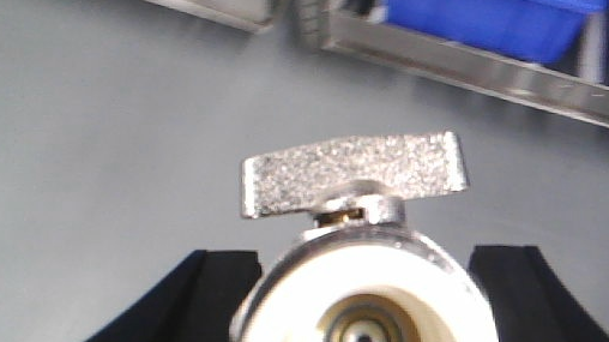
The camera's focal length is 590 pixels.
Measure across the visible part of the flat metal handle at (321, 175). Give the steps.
Real size ~ 5.3 cm
Endpoints: (242, 186), (462, 157)
Size in pixels = sqrt((462 - 242)**2 + (186 - 157)**2) = 222 px
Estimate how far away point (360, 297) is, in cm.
10.2
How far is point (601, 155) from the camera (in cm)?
127.7
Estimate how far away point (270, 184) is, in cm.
12.9
